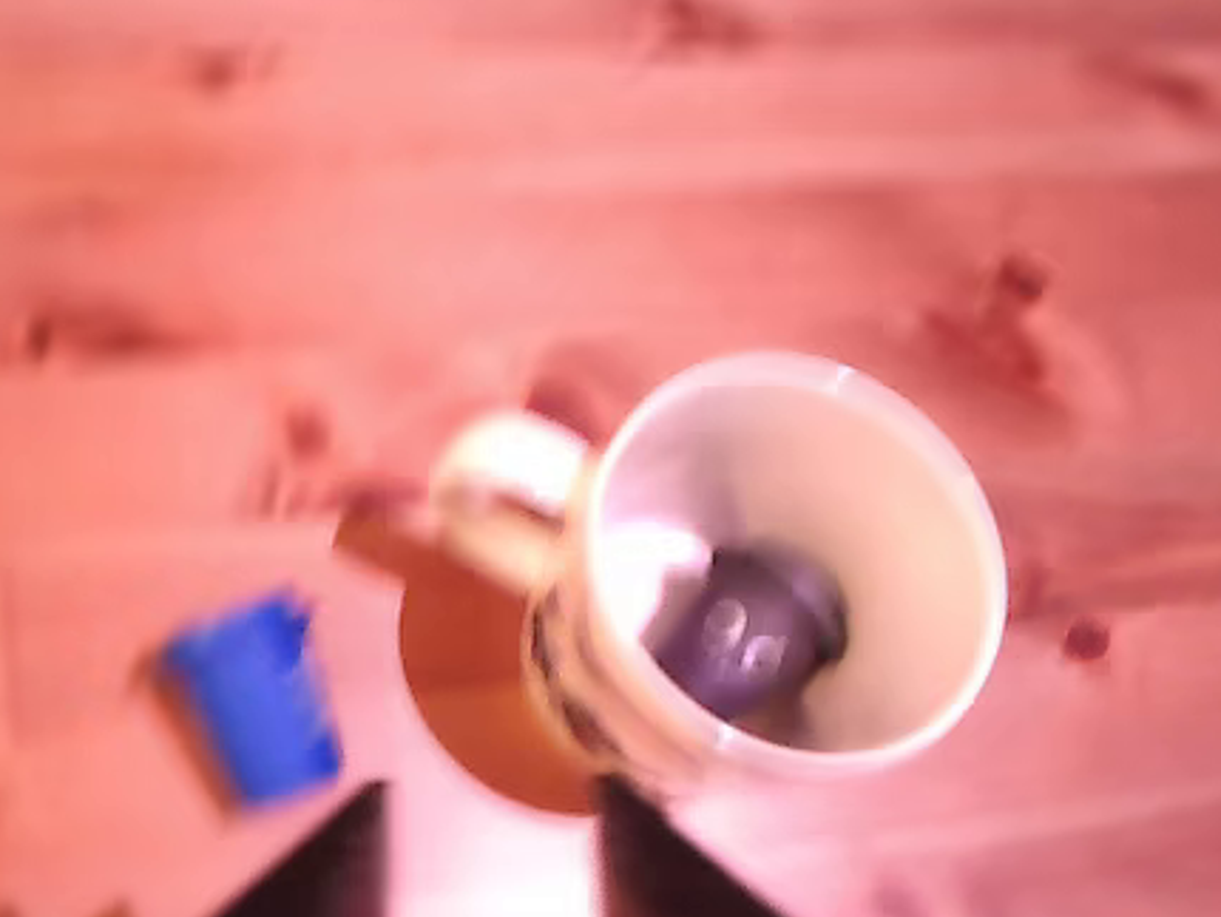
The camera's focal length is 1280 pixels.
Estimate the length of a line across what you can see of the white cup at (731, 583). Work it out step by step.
Physical span ≈ 7.9 cm
Edges: (679, 375), (779, 771)
Span in pixels = √((779 − 679)² + (771 − 375)²) = 408 px
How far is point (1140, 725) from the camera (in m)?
0.34
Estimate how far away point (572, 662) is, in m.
0.26
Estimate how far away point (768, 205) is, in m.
0.38
